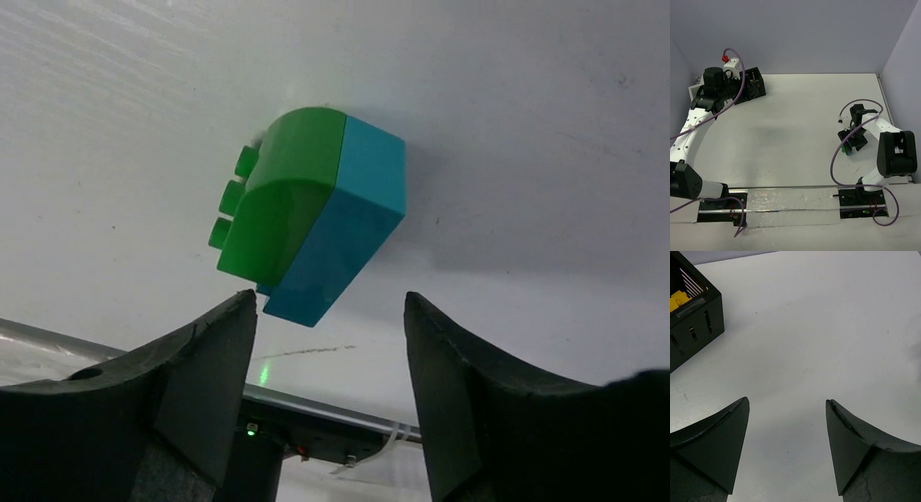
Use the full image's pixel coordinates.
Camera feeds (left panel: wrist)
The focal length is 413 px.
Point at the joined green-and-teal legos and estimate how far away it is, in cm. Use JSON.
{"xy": [314, 215], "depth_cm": 10.1}
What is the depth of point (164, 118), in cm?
12.2
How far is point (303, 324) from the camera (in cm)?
14.1
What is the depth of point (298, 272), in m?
0.12
